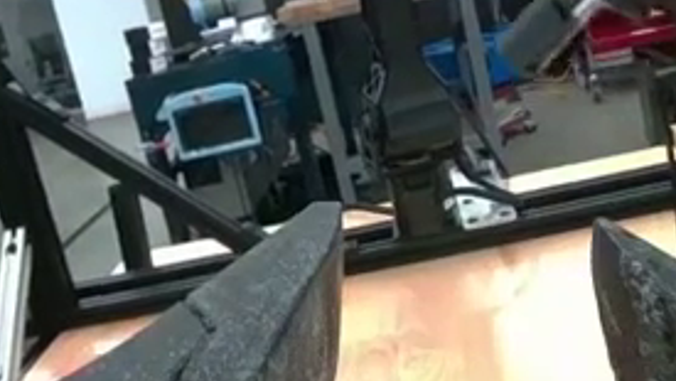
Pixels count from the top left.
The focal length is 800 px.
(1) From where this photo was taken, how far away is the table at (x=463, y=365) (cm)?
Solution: 54.6 centimetres.
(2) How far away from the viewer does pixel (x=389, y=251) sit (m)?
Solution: 0.727 metres.
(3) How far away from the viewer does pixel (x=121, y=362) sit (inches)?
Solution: 2.6 inches.
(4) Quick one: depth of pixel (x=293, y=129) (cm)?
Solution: 286.8 centimetres.
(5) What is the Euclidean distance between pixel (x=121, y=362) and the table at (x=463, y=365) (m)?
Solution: 0.500 metres.
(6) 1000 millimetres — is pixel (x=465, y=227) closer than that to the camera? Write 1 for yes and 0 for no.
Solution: 1
